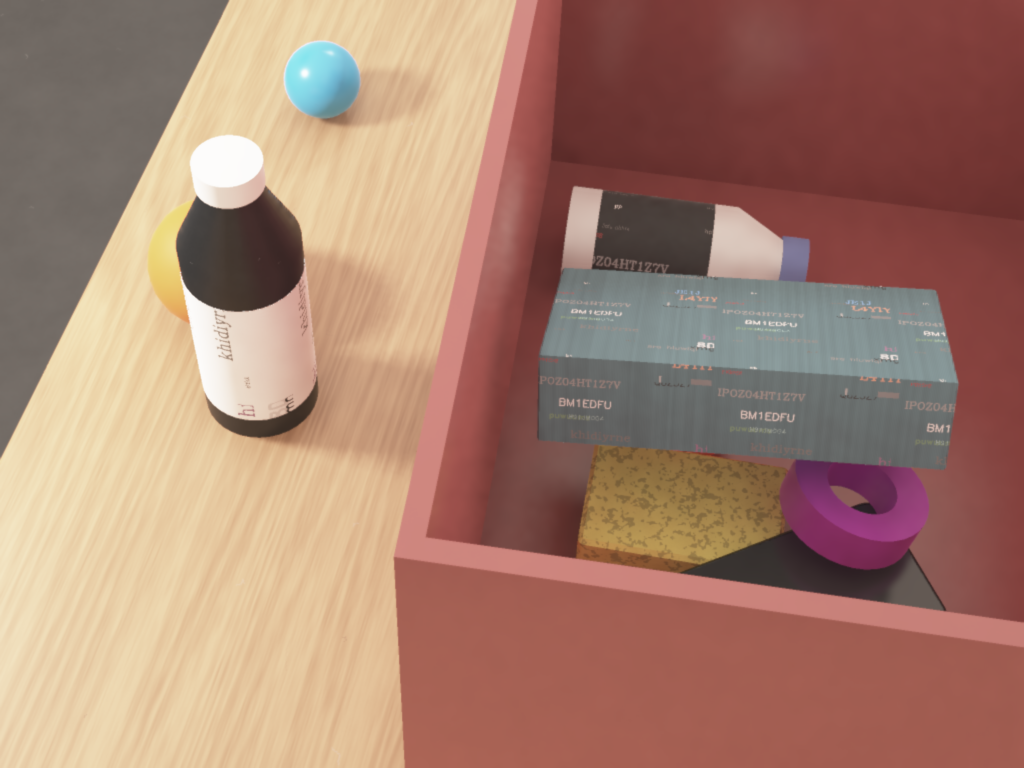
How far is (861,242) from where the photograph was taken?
0.88 meters

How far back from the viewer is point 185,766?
690mm

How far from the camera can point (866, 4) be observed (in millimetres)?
791

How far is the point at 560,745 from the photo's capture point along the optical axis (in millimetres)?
592

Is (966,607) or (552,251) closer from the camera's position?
(966,607)

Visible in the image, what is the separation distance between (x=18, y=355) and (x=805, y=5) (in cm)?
103.8

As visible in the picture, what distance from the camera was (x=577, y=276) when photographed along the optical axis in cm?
72.7

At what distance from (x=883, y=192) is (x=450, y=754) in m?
0.43

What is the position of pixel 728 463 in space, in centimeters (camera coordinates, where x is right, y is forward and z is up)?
(9.9, 74.4, -3.6)

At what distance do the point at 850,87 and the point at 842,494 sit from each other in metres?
0.21

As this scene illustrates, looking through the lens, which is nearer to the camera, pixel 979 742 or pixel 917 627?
pixel 917 627

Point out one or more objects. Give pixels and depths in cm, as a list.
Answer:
- sponge (675,507): 72.8 cm

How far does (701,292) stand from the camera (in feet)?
2.34

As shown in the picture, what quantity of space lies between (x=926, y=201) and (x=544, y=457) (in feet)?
0.89

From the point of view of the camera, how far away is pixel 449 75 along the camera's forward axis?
3.117ft

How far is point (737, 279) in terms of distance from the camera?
0.73 m

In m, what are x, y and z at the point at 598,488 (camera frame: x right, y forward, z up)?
(0.039, 0.733, -0.047)

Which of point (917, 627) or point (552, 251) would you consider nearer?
point (917, 627)
